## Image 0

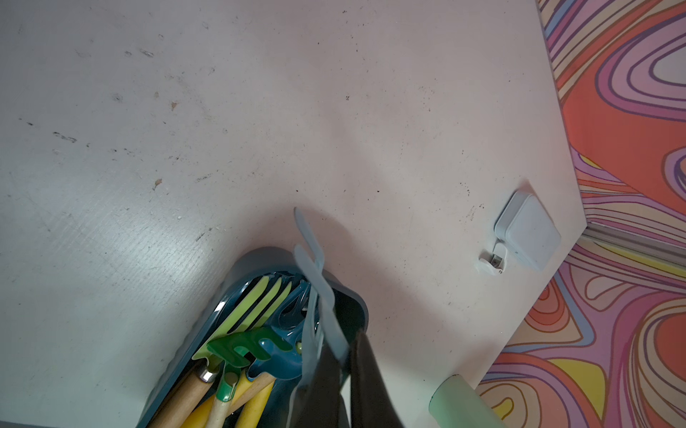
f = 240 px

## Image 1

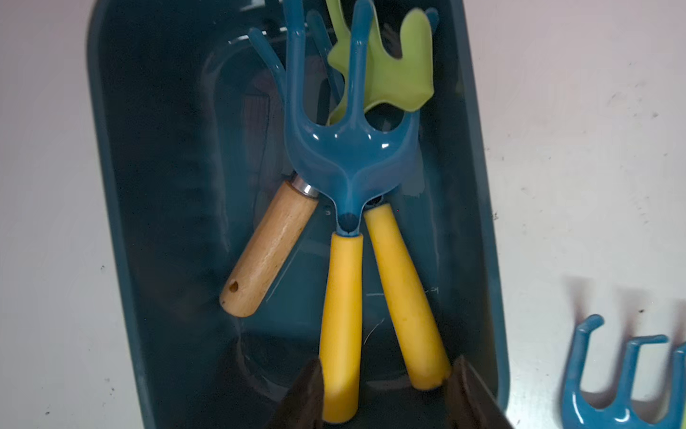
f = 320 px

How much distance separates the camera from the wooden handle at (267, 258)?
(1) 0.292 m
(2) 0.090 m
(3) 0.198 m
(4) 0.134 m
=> (3) 0.198 m
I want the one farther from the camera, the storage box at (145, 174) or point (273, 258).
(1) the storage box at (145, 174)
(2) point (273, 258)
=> (2) point (273, 258)
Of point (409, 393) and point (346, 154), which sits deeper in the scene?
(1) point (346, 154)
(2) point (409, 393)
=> (2) point (409, 393)
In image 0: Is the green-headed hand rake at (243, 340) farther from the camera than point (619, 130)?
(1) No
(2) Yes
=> (1) No
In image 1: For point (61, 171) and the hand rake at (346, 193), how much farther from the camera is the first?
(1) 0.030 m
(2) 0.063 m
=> (2) 0.063 m
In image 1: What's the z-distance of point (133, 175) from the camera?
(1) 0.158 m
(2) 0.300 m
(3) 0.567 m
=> (1) 0.158 m
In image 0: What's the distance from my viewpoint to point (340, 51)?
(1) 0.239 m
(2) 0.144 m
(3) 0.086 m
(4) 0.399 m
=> (1) 0.239 m
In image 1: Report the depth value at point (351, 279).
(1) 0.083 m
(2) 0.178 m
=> (2) 0.178 m
